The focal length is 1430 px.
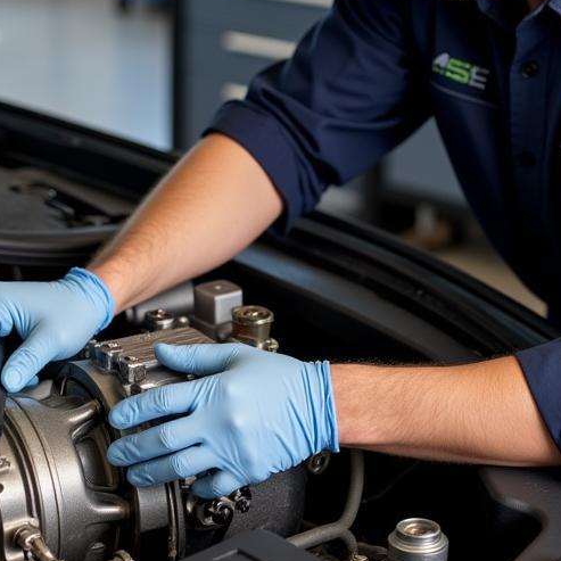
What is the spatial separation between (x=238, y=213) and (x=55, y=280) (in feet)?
0.62

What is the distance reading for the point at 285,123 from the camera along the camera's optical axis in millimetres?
1538

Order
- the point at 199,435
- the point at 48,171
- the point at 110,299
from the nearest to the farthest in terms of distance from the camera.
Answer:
1. the point at 199,435
2. the point at 110,299
3. the point at 48,171

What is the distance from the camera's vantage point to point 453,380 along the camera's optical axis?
107cm

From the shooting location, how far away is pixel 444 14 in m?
1.48

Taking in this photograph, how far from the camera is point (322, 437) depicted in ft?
3.50

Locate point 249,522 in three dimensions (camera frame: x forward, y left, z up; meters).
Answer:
(1.08, 0.02, -0.18)

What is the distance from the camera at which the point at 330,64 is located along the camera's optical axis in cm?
154

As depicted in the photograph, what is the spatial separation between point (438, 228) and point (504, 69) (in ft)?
7.82

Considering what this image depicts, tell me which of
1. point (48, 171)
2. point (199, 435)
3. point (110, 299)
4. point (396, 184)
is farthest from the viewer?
point (396, 184)

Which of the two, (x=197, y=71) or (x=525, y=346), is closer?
(x=525, y=346)

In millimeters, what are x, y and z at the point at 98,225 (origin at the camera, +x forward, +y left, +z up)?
(1458, 183, 56)

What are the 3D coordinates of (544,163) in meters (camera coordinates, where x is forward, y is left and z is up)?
(1.42, -0.26, 0.12)

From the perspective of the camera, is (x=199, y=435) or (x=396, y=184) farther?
(x=396, y=184)

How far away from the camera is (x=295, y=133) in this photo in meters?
1.53

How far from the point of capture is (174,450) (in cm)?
102

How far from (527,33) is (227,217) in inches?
13.6

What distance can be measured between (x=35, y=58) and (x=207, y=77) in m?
2.30

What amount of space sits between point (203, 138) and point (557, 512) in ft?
2.31

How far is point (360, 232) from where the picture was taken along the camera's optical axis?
57.0 inches

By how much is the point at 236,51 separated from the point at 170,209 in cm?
257

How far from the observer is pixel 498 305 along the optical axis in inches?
50.2

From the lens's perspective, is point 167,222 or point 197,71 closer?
point 167,222
